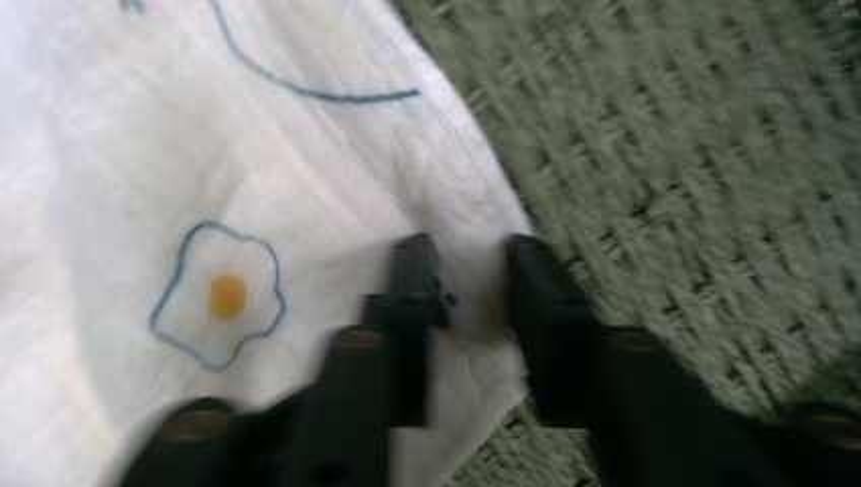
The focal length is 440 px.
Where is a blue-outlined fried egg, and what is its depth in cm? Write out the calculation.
Position in the image: (218, 295)
Opposite edges: (172, 277), (276, 322)
Size in the image = sqrt((276 - 172)^2 + (322 - 277)^2) = 113 px
Actual size: about 2.5 cm
Distance = focal length * actual size / size in the image = 440 * 2.5 / 113 = 9.7 cm
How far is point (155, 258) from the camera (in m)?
0.095
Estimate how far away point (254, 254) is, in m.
0.096
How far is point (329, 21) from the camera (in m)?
0.087
